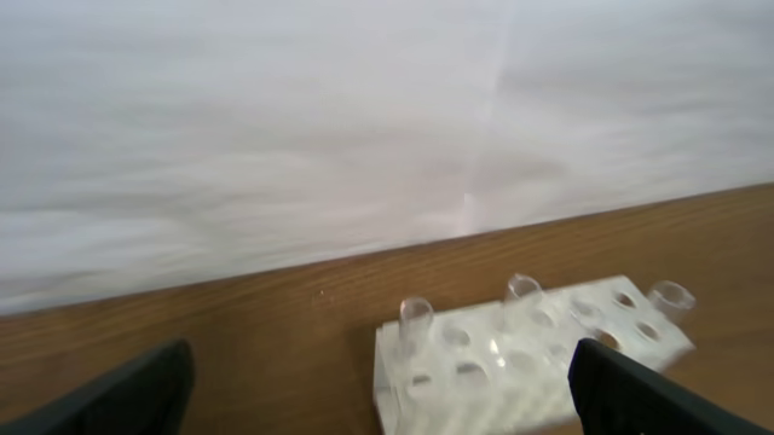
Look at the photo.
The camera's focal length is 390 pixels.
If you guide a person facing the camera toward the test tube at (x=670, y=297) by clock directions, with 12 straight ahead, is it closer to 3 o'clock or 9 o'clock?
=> 9 o'clock
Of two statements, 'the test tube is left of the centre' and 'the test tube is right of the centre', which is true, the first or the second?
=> the second
